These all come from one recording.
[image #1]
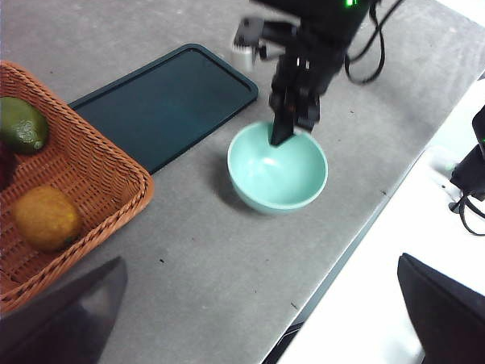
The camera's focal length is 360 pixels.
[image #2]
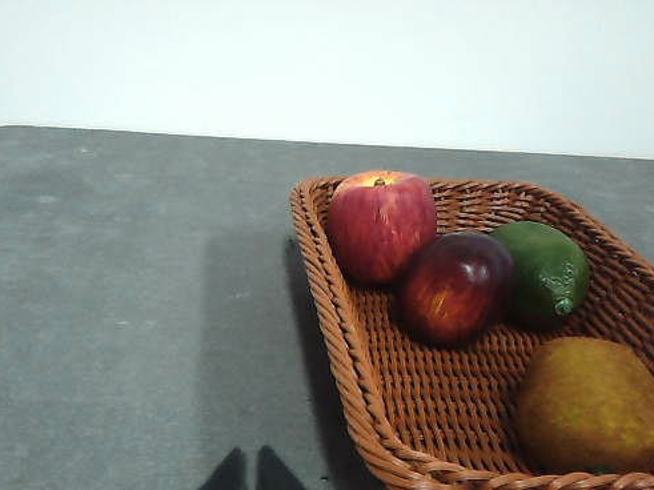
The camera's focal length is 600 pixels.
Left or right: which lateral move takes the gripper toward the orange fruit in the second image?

Right

